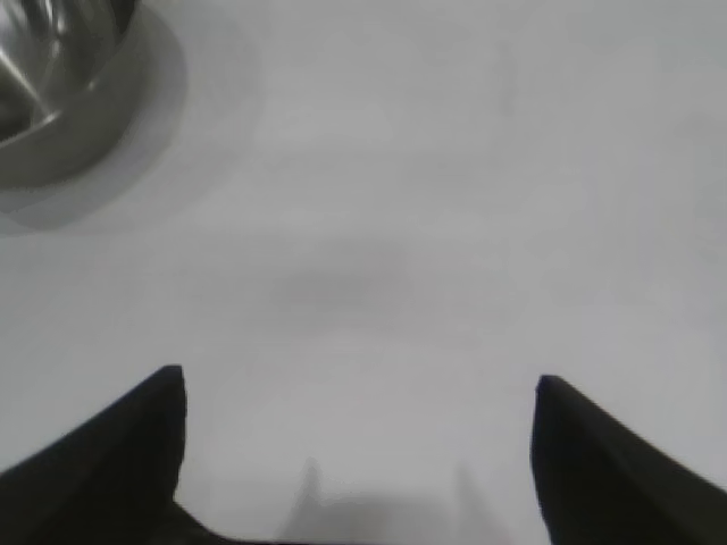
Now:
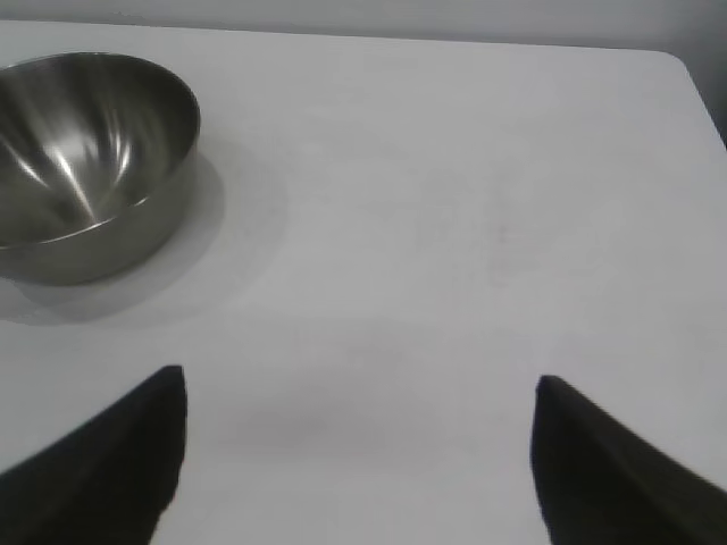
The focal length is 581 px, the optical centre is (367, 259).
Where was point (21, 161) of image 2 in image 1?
out of view
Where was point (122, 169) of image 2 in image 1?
[59, 38]
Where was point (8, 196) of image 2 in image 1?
out of view
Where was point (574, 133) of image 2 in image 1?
out of view
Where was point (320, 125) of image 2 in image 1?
out of view
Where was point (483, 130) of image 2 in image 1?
out of view
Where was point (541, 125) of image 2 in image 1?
out of view
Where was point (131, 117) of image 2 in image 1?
out of view
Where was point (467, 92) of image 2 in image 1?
out of view
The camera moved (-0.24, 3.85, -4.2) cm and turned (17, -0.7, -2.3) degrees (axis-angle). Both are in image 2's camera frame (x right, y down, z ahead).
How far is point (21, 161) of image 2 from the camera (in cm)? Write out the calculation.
In image 1: out of view, so can't triangulate
Depth by eye ≈ 45.4 cm
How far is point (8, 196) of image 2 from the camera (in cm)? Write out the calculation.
In image 1: out of view, so can't triangulate
Depth by eye ≈ 43.8 cm
